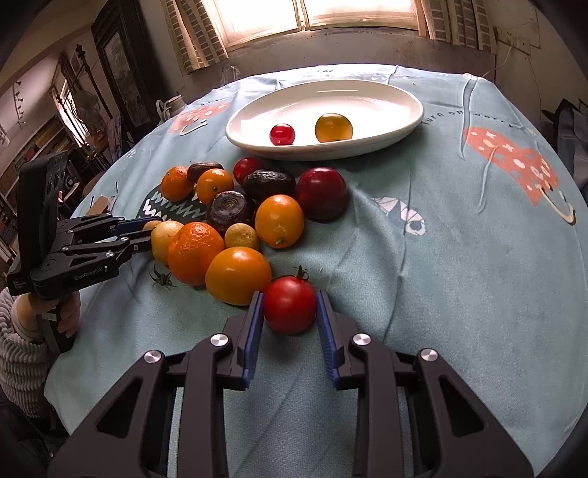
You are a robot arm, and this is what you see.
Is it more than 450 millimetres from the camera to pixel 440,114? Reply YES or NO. NO
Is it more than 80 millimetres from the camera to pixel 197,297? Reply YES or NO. YES
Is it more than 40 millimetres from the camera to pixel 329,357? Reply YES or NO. YES
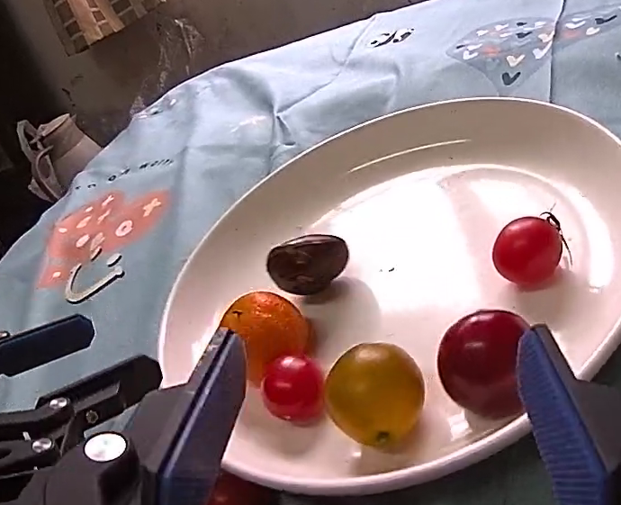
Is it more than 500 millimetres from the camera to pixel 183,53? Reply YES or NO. YES
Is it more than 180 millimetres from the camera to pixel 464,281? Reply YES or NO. YES
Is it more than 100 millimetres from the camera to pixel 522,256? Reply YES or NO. YES
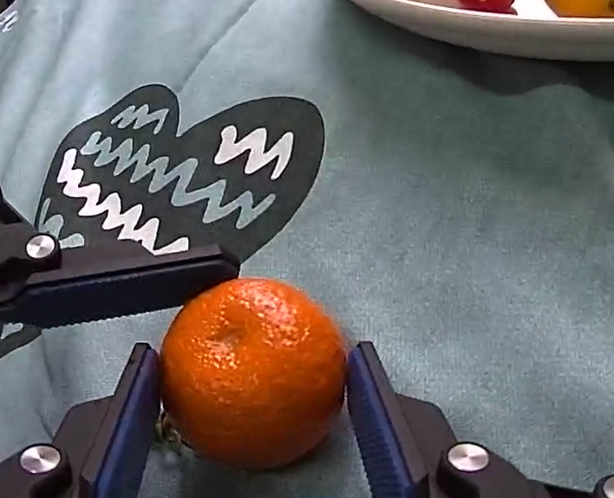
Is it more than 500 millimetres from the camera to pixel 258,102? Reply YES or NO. NO
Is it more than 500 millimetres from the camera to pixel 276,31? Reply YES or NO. NO
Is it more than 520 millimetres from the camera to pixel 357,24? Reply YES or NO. NO
